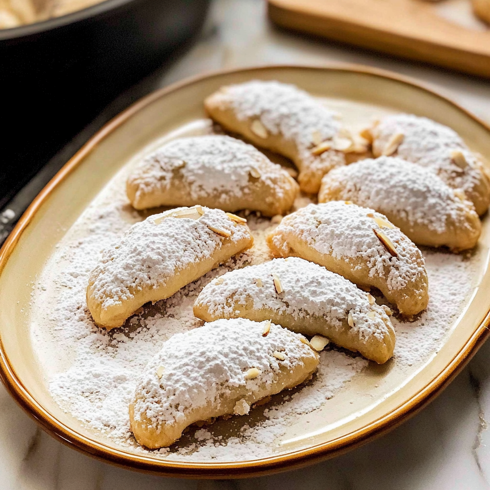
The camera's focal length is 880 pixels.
Prompt: Determine the distance from the sliced almond at pixel (180, 215) to the almond crescent cookie at pixel (301, 304). Give it in inches. Digits only.
Response: 2.6

Prompt: what length is the almond crescent cookie at pixel (301, 304)
Give it in inches. Digits only.
Response: 2.8

Prompt: What is the true length of the sliced almond at pixel (180, 215), not its size in pixels, in inches? Digits only.
Response: 0.7

Prompt: Along the viewing direction, how far away is the almond crescent cookie at pixel (301, 304), in inches? Digits only.
Response: 12.9

